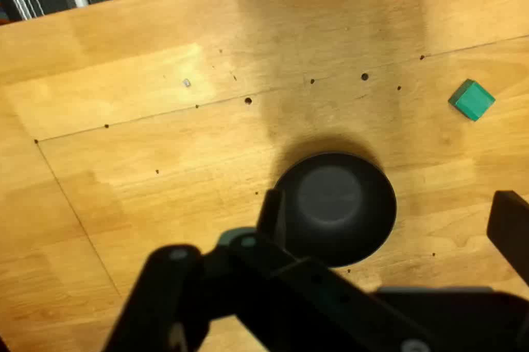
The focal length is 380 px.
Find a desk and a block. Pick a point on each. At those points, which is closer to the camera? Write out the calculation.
Desk: pixel (119, 206), depth ≈ 49.7 cm
Block: pixel (472, 100), depth ≈ 44.8 cm
Depths: 44.8 < 49.7
Closer to the camera: block
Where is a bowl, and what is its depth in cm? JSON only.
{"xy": [337, 208], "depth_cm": 50.3}
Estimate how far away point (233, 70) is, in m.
0.442
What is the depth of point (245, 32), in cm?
42.8
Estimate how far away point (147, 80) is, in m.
0.442
